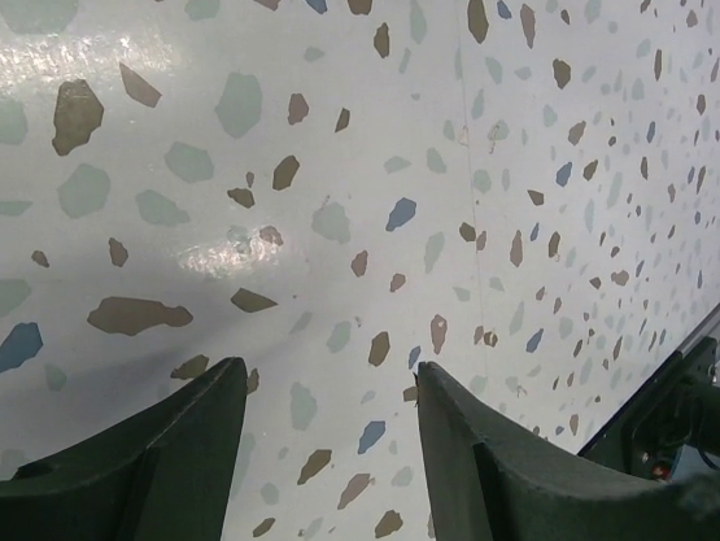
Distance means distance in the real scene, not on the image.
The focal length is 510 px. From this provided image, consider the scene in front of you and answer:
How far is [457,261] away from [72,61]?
0.179 m

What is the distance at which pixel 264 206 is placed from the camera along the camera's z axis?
17.8 cm

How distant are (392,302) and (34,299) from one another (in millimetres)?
138

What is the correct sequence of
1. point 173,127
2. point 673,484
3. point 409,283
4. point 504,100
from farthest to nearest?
1. point 504,100
2. point 409,283
3. point 173,127
4. point 673,484

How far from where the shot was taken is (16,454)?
0.460 ft

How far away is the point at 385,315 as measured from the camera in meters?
0.226

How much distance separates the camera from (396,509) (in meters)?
0.254

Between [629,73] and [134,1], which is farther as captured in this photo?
[629,73]

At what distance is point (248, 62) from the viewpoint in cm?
16.6

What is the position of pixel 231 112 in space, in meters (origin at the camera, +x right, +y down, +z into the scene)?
(-0.042, -0.051, 0.165)

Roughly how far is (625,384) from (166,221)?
40.8cm

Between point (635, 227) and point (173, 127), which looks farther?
point (635, 227)

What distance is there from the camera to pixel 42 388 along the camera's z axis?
142 millimetres

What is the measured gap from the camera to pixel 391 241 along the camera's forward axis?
8.69 inches

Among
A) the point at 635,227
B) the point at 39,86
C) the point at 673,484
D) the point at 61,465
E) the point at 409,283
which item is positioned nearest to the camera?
the point at 673,484

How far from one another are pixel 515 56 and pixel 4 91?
0.219m

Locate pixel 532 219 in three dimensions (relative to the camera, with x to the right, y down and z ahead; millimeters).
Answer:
(98, -29, 288)

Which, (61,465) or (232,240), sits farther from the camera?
(232,240)

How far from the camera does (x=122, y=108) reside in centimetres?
14.4

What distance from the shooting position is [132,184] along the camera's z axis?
0.149m

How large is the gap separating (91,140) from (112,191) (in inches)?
0.57

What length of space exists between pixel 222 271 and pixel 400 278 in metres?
0.086

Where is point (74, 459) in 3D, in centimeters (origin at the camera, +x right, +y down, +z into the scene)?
(-4.3, 2.8, 7.4)
